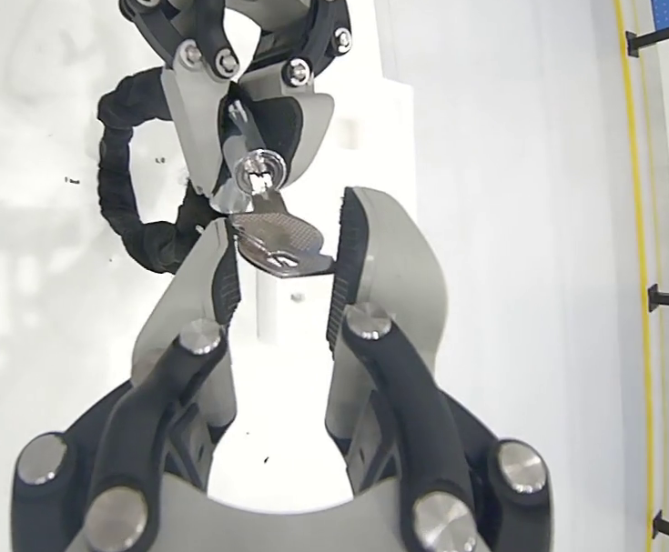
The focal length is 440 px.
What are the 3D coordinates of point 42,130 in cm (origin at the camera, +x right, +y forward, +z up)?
(-25.2, 33.2, 12.3)

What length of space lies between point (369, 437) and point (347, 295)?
3.0 centimetres

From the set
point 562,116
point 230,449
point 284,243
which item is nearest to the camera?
point 284,243

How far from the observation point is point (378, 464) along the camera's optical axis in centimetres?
8.0

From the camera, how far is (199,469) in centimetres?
8.4

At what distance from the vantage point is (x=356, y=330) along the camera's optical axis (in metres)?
0.090

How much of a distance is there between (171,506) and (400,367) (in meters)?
0.044

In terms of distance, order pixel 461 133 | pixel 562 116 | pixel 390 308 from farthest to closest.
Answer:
1. pixel 562 116
2. pixel 461 133
3. pixel 390 308

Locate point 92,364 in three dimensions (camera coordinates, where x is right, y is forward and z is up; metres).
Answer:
(-0.222, 0.383, -0.081)

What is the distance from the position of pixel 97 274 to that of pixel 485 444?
384mm

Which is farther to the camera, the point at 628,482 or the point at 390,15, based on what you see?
the point at 628,482

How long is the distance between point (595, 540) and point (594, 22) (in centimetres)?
271.1

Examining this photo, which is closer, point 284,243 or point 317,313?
point 284,243

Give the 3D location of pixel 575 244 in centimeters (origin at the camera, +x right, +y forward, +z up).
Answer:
(113.0, 210.7, 15.0)

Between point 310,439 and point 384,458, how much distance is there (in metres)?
0.490

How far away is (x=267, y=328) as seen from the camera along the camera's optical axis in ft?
1.558

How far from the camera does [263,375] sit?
49.0cm

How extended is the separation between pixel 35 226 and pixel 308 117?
307 mm

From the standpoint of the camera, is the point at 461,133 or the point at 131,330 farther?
the point at 461,133

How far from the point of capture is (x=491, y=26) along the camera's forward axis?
1.633m

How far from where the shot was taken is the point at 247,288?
46.8 centimetres

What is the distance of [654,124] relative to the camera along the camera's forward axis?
2.508 m

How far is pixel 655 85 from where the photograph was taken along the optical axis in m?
2.472
